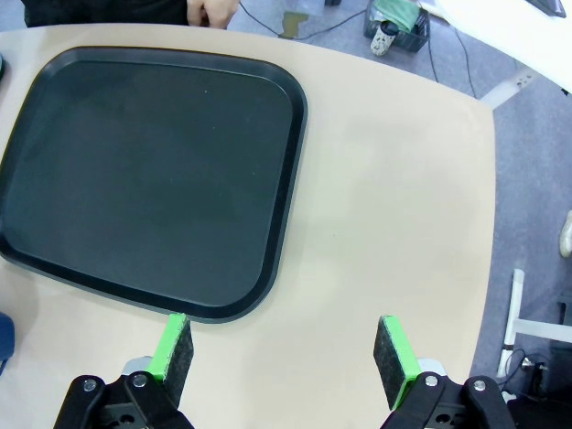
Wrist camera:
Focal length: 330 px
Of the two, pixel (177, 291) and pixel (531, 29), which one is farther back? pixel (531, 29)
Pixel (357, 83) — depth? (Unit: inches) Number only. 13.7
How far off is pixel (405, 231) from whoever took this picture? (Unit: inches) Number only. 12.8
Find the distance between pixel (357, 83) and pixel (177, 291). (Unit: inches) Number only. 11.5
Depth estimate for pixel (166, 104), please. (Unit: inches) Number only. 12.7
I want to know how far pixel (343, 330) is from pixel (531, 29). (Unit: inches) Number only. 23.8
